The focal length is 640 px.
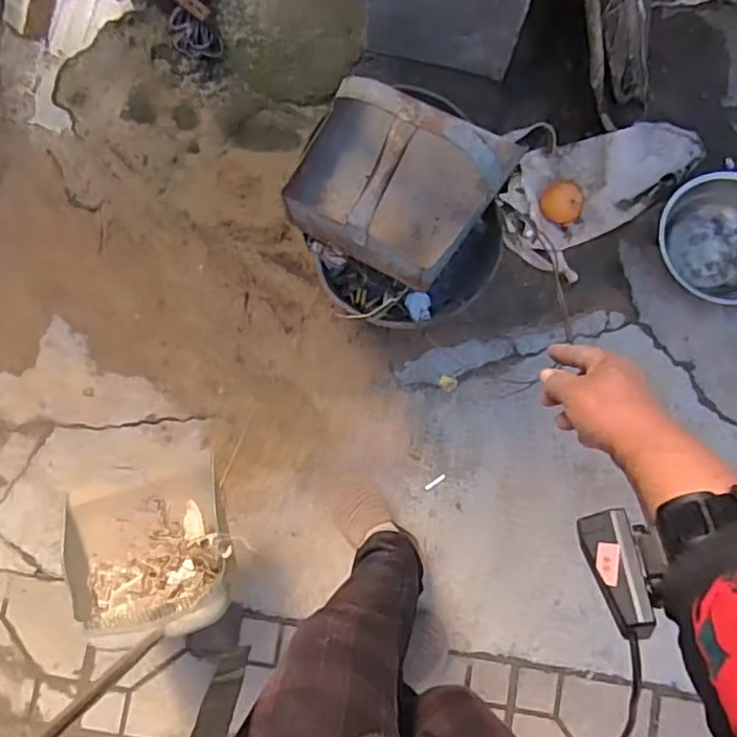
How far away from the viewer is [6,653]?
1.038m

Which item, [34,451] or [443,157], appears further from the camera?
[34,451]

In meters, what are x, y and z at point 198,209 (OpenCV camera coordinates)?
(-0.313, -0.292, 1.171)

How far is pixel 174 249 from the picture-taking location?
116.6 centimetres

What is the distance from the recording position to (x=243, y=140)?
118.5 centimetres

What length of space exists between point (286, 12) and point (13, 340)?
2.532 ft

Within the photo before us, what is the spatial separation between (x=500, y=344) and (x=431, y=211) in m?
0.341

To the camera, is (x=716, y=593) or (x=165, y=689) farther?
(x=165, y=689)

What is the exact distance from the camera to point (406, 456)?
1112mm

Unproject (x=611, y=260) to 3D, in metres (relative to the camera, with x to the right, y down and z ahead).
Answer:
(0.445, -0.198, 1.163)

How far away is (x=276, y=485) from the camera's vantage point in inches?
43.56

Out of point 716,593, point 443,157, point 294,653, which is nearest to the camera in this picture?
point 716,593

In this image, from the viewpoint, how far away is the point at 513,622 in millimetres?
1067

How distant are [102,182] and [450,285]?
2.220 feet

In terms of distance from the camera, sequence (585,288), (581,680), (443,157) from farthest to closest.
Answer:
(585,288) → (581,680) → (443,157)

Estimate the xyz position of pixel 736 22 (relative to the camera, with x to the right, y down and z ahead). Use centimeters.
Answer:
(71.2, -67.0, 123.2)

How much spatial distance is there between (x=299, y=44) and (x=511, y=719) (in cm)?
123.1

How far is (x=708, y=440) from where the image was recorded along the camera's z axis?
3.636ft

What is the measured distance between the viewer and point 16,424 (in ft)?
3.540

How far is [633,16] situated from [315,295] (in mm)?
705

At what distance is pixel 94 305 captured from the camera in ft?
3.738

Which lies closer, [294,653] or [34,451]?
[294,653]

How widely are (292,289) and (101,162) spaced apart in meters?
0.427
